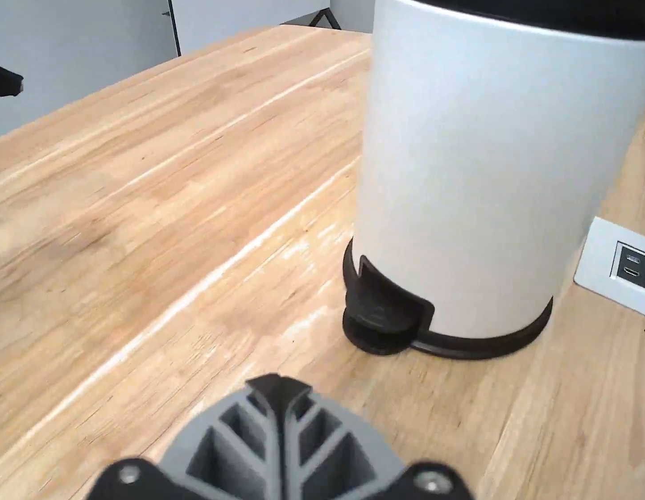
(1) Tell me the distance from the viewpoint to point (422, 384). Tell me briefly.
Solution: Approximately 31.2 cm.
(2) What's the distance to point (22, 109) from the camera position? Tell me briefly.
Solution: Close to 166.1 cm.
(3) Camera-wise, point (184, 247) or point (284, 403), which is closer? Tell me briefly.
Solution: Should be point (284, 403).
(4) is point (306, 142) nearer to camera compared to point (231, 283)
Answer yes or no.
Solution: no
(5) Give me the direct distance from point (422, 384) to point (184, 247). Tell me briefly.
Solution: About 25.3 cm, straight-line.
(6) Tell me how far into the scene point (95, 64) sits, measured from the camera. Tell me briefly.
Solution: Roughly 186.5 cm from the viewpoint.
